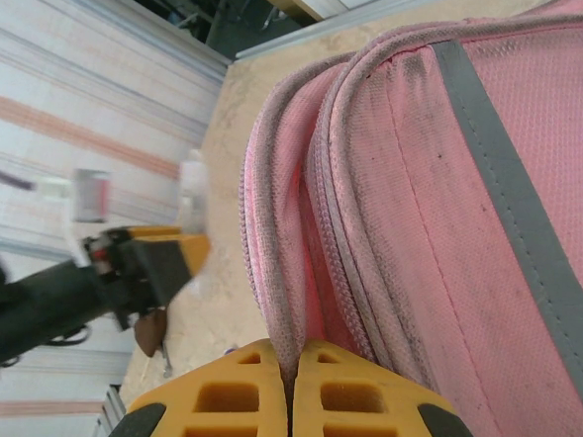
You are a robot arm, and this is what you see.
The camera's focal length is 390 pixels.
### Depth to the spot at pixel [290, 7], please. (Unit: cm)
62.2 cm.

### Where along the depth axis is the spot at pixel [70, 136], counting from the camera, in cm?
66.8 cm.

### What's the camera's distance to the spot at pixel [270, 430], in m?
0.057 m.

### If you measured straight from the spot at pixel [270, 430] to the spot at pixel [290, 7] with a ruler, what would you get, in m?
0.678 m.

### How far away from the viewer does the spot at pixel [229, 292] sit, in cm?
57.2 cm.

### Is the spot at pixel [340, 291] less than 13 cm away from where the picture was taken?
Yep.

